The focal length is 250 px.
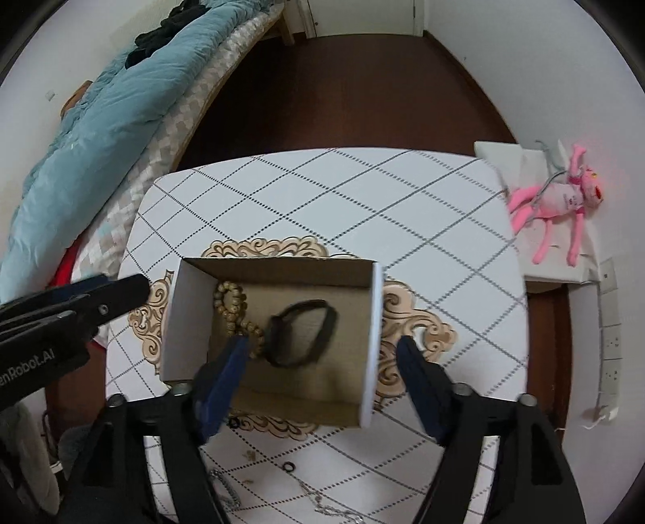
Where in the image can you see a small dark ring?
(289, 468)

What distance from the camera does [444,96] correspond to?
88.2 cm

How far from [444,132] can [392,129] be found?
22.4 centimetres

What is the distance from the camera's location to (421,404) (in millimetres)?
79

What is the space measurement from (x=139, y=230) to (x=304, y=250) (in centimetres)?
28.7

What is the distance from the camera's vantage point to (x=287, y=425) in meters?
0.21

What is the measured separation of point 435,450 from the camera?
18.0cm

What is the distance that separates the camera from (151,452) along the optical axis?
21.6 cm

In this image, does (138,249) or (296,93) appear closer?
(138,249)

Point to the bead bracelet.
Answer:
(234,306)

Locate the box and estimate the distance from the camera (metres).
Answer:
(302, 393), 0.219 metres

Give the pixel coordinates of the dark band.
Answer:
[302,335]

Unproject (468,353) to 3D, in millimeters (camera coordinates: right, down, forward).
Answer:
(144, 78, 204)

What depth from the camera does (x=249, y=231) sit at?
282 millimetres

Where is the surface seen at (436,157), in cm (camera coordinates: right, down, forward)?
(15.0, -15.1, 27.3)

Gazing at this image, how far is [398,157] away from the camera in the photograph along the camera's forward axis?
0.919ft

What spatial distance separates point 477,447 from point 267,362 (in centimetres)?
21.3

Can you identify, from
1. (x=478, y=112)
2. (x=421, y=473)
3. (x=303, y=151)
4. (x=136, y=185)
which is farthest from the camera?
(x=478, y=112)

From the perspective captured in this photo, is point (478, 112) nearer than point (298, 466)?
No

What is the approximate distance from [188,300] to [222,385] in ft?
0.52

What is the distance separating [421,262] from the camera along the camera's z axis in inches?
9.38
